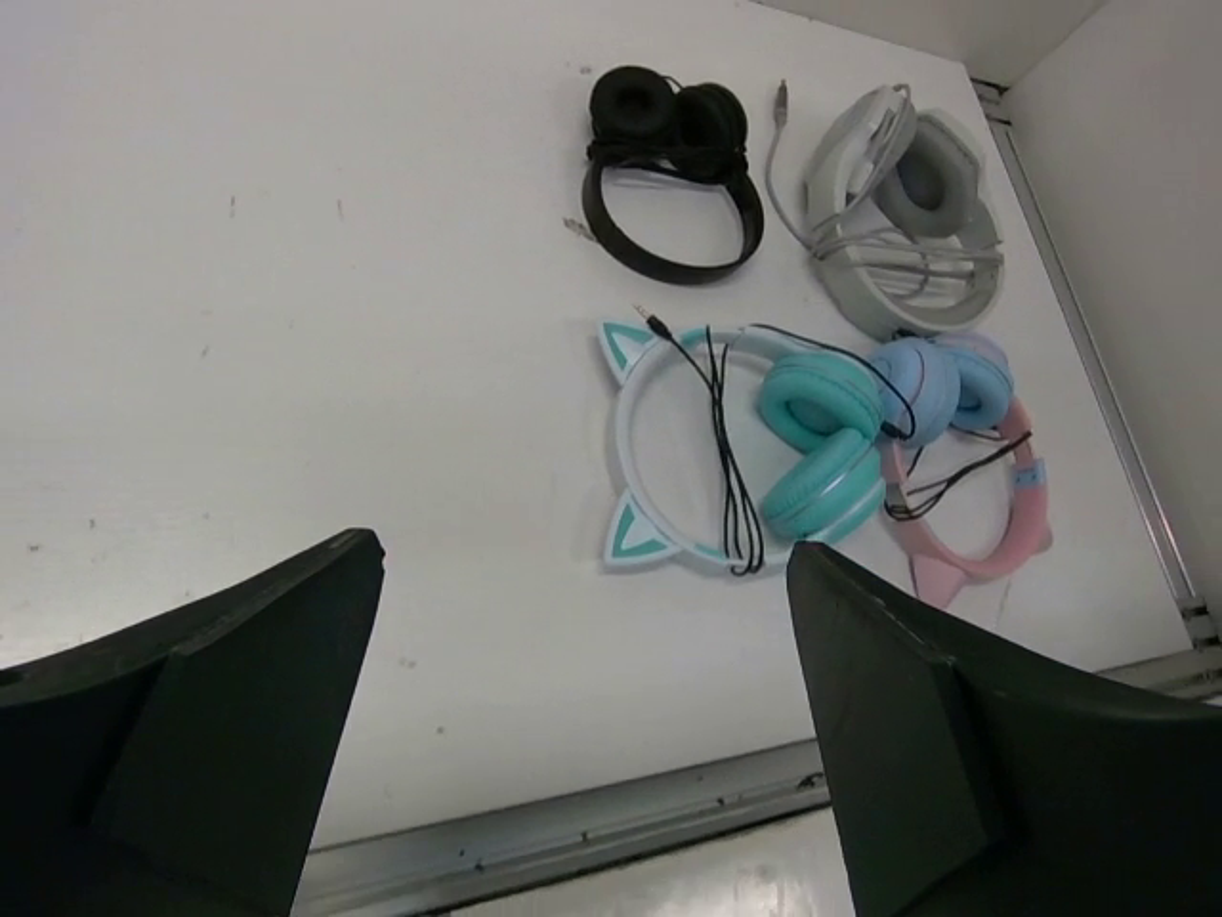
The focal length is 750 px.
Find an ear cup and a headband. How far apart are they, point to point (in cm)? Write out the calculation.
Ear cup: at (919, 367), depth ≈ 55.4 cm
Headband: at (940, 572), depth ≈ 57.0 cm
Difference across the image ≈ 15.5 cm
Depth difference = 57.0 − 55.4 = 1.6 cm
Straight-line distance = √(difference across the image² + depth difference²) = √(15.5² + 1.6²) = 15.6 cm
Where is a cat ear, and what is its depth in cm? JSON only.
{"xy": [638, 543], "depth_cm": 47.5}
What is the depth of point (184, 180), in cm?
45.7
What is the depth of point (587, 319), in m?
0.54
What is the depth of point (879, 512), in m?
0.59
